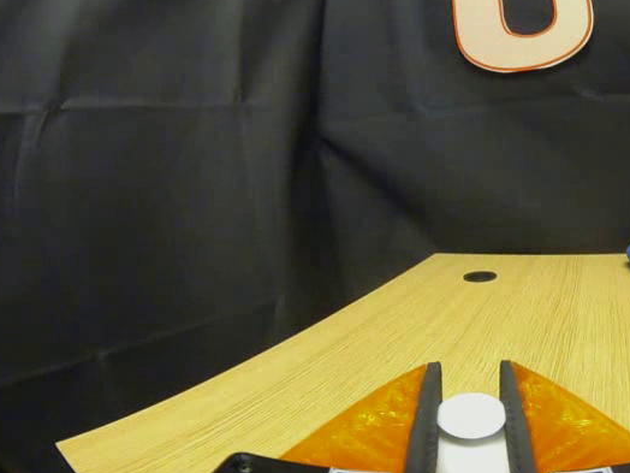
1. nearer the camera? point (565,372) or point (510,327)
Looks like point (565,372).
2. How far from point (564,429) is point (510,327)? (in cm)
My estimate is 34.8 centimetres.
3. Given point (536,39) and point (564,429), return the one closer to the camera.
Looks like point (564,429).
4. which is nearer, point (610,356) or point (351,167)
Point (610,356), by the look of it.
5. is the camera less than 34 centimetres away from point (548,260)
no
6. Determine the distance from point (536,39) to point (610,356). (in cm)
Roughly 60.7 centimetres in a straight line.
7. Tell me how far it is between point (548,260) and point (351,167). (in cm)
They're about 47.2 centimetres apart.
